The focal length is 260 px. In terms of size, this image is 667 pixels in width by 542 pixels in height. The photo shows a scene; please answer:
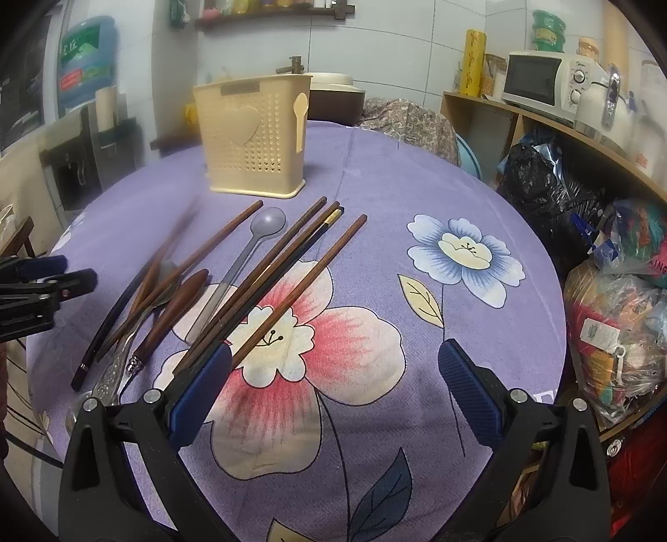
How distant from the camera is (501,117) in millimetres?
822

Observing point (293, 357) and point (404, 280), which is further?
point (404, 280)

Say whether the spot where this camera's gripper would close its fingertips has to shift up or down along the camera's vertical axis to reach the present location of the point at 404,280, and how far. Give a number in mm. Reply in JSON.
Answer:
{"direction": "up", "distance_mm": 27}

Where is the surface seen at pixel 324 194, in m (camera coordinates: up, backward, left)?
(0.097, -0.325, 0.012)

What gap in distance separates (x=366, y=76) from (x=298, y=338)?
1291mm

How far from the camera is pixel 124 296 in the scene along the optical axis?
0.173 meters

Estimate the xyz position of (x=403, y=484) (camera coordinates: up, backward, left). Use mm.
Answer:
(-112, -95, -36)

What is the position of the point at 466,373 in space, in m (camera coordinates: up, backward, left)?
(-0.039, -0.081, -0.049)

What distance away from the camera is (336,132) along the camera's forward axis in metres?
0.570

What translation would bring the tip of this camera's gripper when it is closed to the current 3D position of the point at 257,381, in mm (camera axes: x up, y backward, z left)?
(-31, -10, 47)

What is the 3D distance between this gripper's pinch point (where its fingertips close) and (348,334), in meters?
0.042

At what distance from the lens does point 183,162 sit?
16.94 inches

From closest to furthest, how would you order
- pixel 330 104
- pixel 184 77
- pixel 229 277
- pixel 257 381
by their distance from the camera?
pixel 257 381 < pixel 229 277 < pixel 330 104 < pixel 184 77

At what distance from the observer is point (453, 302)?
196 mm

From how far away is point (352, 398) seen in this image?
13.5 centimetres

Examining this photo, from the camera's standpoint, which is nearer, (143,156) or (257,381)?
(257,381)

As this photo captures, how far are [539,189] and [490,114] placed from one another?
2.375ft

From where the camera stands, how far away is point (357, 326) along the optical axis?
6.90 inches

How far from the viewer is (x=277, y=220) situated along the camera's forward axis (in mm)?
250

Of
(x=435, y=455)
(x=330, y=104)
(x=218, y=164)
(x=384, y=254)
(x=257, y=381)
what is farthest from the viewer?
(x=330, y=104)

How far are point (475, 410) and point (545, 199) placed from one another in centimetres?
66.3

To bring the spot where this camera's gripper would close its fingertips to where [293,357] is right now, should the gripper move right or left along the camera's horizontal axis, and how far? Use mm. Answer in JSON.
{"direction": "left", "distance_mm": 27}

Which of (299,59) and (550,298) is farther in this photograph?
(299,59)

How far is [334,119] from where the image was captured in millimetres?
737

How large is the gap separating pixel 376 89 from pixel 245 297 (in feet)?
4.167

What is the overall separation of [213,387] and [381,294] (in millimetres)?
144

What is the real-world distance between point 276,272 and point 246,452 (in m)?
0.138
